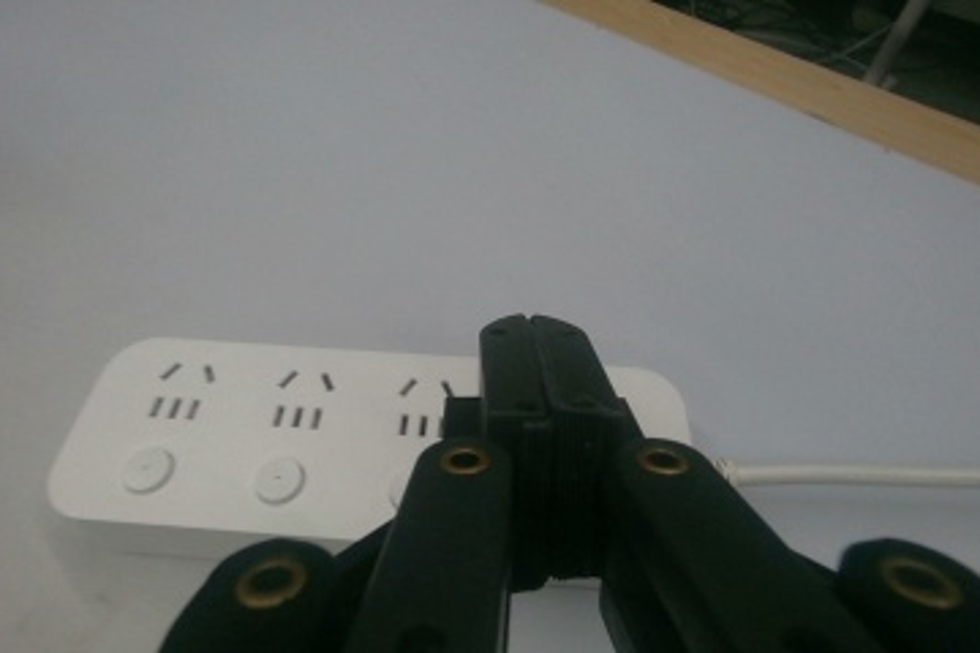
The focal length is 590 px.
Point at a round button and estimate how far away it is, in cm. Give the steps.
Position in the image: (279, 482)
Edge pixels: (262, 498), (296, 463)
Apparent span = sqrt((296 - 262)**2 + (498 - 463)**2) = 49 px
True span ~ 1.4 cm
Depth = focal length * true span / apparent span = 590 * 1.4 / 49 = 16.9 cm
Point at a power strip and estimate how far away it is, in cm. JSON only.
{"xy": [243, 442], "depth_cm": 19.2}
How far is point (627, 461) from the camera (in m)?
0.064
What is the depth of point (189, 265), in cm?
27.8
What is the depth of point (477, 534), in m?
0.056
